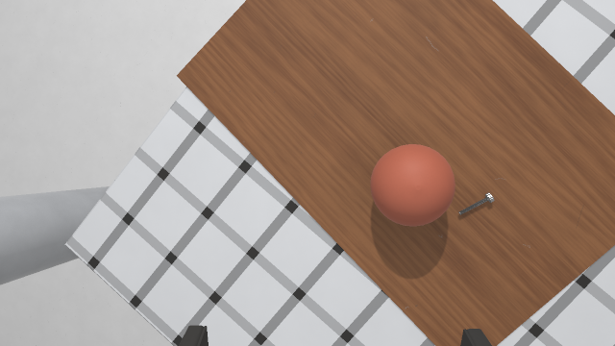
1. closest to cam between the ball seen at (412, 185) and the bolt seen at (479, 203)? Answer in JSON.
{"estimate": "ball"}
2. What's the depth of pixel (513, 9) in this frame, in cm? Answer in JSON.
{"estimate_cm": 28.2}
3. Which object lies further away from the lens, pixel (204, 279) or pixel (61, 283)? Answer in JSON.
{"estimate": "pixel (61, 283)"}
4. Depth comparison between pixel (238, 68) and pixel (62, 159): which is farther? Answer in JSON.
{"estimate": "pixel (62, 159)"}
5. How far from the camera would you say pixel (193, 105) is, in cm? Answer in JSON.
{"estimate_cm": 31.5}
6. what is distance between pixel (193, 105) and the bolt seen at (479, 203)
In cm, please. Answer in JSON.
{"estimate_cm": 23.6}
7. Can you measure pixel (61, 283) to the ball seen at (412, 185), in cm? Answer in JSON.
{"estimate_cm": 128.7}
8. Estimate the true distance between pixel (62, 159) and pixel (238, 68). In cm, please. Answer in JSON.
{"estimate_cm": 109.6}
